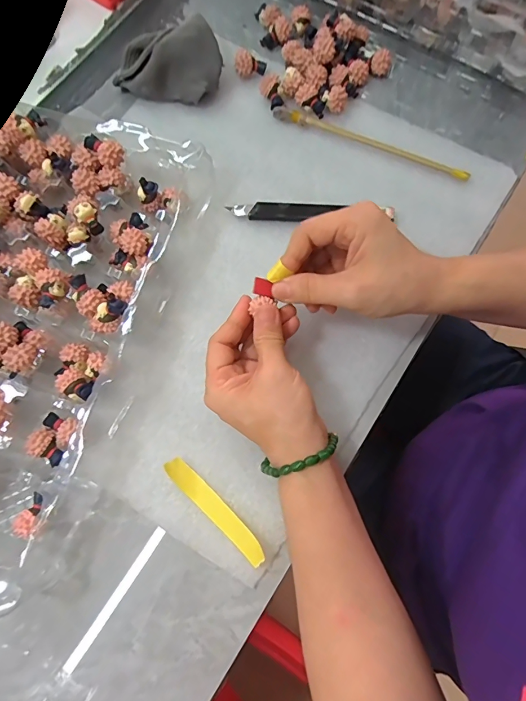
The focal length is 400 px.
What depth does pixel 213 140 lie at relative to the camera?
1.219ft

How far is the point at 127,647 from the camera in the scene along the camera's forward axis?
10.65 inches

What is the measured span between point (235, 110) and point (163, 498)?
351 mm

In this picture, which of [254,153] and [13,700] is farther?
[254,153]

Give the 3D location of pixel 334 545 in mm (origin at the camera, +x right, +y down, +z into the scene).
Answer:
(43, 117, 240)

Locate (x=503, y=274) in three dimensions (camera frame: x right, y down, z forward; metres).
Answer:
(0.159, -0.050, 0.265)

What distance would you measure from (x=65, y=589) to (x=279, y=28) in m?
0.52

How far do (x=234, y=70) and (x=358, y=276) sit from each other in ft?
0.94

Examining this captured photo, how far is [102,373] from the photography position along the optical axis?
0.29m

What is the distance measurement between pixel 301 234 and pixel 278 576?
0.24 meters

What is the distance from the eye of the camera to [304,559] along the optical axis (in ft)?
0.81

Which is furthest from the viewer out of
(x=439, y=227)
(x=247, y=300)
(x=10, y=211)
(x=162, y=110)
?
(x=162, y=110)

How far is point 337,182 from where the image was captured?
0.36 m

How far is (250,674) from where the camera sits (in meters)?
0.67

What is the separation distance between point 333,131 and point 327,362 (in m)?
0.22

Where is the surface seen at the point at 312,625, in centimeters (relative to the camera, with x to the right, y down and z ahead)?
(2.9, 16.4, 24.0)

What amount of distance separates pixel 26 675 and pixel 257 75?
523 millimetres

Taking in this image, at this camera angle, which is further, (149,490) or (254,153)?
(254,153)

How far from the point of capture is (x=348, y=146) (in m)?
0.37

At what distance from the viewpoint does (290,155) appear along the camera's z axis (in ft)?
1.22

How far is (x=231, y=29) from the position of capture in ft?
1.39

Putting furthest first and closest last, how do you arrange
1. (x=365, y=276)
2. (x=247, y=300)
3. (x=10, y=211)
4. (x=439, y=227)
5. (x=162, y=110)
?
1. (x=162, y=110)
2. (x=439, y=227)
3. (x=10, y=211)
4. (x=247, y=300)
5. (x=365, y=276)

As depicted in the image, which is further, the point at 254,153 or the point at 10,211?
the point at 254,153
